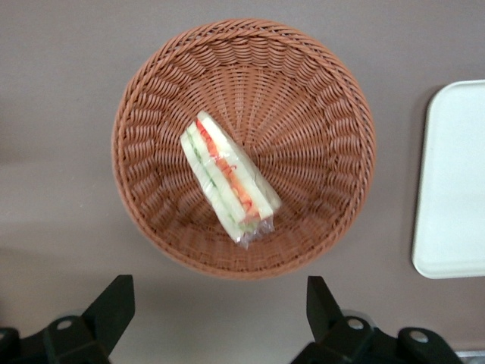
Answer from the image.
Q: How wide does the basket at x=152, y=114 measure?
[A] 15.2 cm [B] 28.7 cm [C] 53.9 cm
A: B
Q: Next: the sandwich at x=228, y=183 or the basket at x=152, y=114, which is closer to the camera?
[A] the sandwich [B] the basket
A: A
